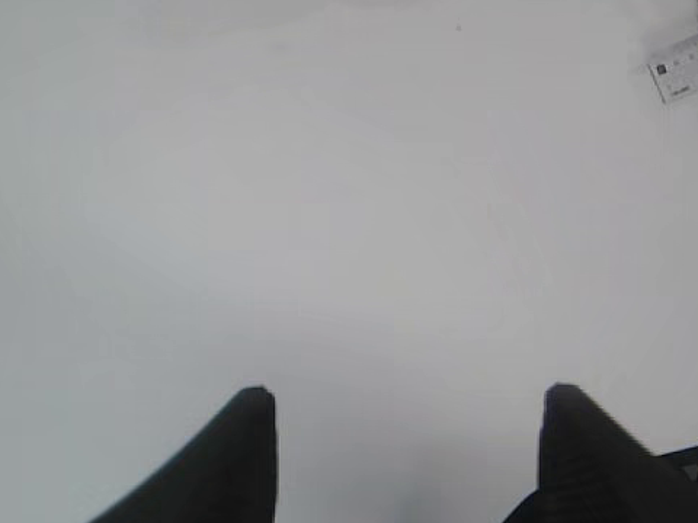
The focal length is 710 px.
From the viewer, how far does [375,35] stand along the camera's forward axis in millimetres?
394

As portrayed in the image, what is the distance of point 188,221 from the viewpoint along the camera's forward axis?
38.5 centimetres

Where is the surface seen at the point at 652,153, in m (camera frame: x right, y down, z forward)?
(0.172, -0.062, 0.397)

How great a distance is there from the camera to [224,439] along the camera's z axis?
3.90 inches

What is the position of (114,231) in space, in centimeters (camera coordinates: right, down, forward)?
(-12.2, -1.6, 38.3)

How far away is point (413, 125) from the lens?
15.45 inches

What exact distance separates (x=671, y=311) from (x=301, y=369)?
20.8 cm

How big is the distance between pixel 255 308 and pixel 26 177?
13.5 centimetres

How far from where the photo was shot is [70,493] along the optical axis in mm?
375

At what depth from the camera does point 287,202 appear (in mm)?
388

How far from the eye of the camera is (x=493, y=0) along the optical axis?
39.8 centimetres

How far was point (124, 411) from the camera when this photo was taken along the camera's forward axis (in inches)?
14.89

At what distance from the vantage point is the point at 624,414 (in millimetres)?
389

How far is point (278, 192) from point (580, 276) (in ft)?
0.568

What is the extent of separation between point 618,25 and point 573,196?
10.3 cm

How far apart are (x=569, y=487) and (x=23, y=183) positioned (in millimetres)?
352

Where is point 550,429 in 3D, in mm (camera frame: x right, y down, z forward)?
(31, 26, 109)

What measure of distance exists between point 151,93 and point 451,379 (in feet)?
0.727
